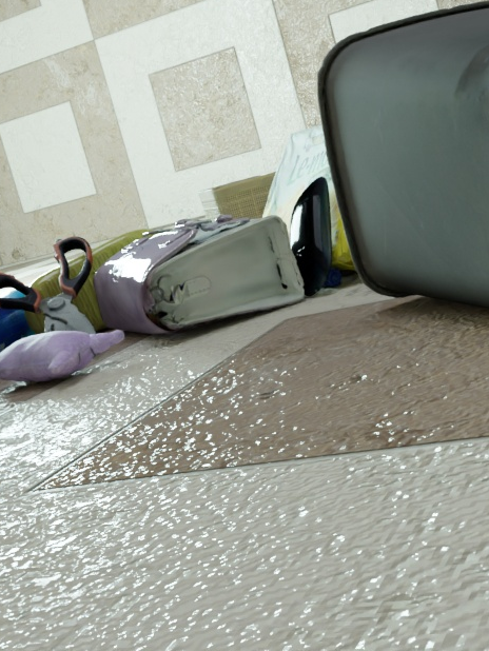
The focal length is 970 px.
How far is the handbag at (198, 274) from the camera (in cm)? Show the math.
Edge pixels: (96, 296), (292, 250)
Actual size ~ 18.8 cm
Apparent size = sqrt((292 - 96)**2 + (296 - 250)**2) = 201 px
Distance = focal length * actual size / apparent size = 970 * 18.8 / 201 = 90.7 cm
